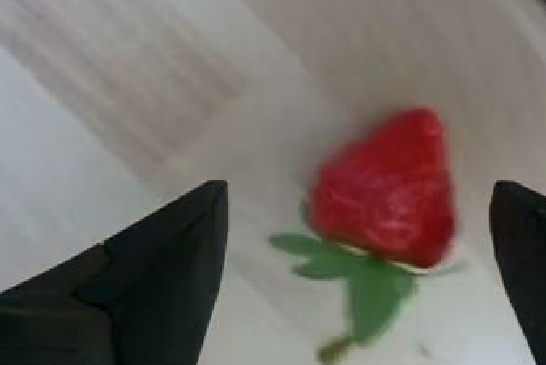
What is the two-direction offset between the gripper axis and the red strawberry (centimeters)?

Right 0.3 centimetres, up 0.4 centimetres

